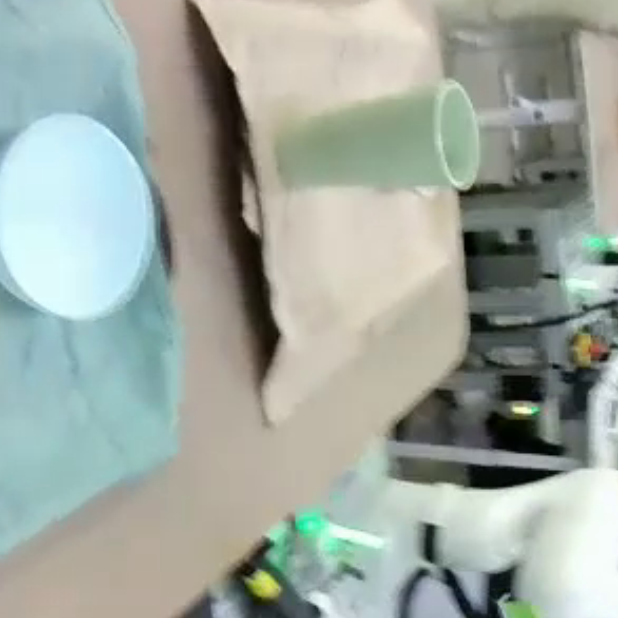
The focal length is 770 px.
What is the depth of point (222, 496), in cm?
62.9
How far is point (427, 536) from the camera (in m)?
0.980
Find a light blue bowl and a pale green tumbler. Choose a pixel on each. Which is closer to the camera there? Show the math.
Light blue bowl: pixel (64, 220), depth ~ 39.6 cm
Pale green tumbler: pixel (412, 138), depth ~ 57.3 cm
Comparison: 39.6 < 57.3
Closer to the camera: light blue bowl
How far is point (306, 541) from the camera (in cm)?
100.9
